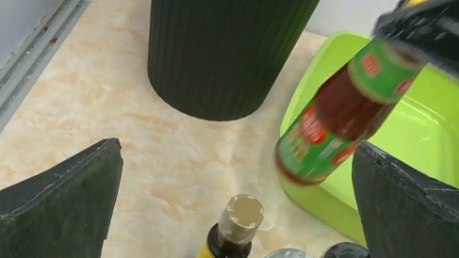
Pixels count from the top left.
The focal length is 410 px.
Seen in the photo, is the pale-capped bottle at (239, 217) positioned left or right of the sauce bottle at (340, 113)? left
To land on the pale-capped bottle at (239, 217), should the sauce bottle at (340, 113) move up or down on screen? down
